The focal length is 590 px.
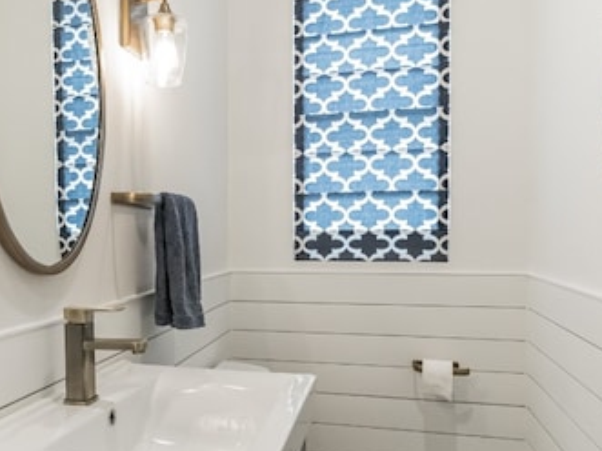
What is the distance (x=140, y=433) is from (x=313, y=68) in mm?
1772

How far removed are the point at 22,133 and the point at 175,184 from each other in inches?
33.7

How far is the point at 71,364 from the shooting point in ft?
3.79

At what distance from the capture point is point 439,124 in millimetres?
2494

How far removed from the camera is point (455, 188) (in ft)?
8.17

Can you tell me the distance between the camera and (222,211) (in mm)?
2512

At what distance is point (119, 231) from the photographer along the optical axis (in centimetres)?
153

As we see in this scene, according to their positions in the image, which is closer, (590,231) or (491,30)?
(590,231)

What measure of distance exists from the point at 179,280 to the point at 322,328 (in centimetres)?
102

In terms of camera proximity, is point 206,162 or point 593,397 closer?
point 593,397

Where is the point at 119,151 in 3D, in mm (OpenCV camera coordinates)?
(-486, -196, 1529)

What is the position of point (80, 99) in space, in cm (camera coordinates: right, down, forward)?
(-51, -29, 132)

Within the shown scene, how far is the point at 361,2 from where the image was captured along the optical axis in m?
2.54

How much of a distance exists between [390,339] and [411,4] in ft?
4.47

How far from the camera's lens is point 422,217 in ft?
8.20

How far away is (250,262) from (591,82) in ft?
4.70

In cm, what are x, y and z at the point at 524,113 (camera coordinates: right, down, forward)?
(85, -43, 246)

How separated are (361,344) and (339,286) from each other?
25cm

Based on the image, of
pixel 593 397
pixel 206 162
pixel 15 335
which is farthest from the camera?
pixel 206 162

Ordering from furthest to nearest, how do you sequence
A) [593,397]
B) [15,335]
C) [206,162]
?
[206,162]
[593,397]
[15,335]

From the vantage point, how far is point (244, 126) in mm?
2616

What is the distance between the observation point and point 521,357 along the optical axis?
242 cm

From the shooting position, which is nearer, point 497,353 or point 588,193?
point 588,193
